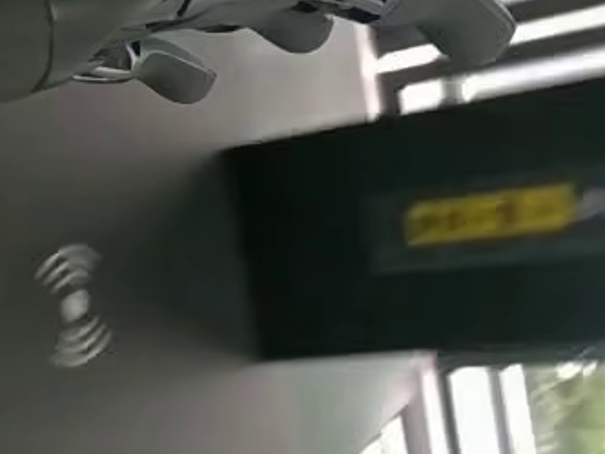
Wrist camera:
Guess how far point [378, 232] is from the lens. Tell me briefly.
The distance between the lens and point [378, 232] is 46 centimeters.
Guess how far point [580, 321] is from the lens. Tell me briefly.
The distance between the lens and point [580, 321] is 42 centimeters.
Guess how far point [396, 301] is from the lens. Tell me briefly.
The distance between the lens and point [396, 301] is 46 centimeters.
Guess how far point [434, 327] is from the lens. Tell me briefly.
The distance between the lens and point [434, 327] is 45 centimeters.
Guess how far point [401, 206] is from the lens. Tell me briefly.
The distance between the lens and point [401, 206] is 46 centimeters.
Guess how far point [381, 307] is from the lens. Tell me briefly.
The distance between the lens and point [381, 307] is 46 centimeters.
